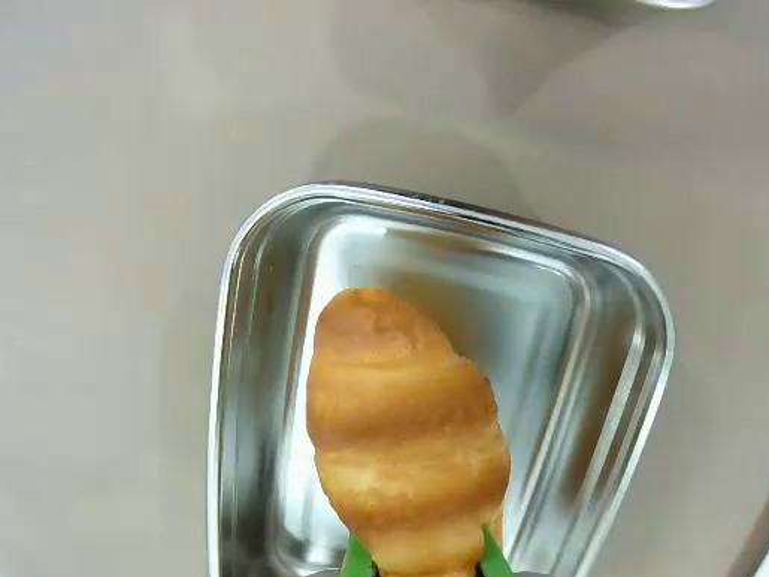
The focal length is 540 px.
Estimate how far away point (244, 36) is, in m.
0.16
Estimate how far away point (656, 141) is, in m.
0.17
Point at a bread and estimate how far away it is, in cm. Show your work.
Location: (411, 459)
Endpoints: (333, 505), (505, 450)
Size in pixels = sqrt((505 - 333)^2 + (505 - 450)^2) = 181 px
Physical size ≈ 4.1 cm
Distance from the camera = focal length * physical size / size in pixels = 540 * 4.1 / 181 = 12.2 cm
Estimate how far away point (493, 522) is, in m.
0.13
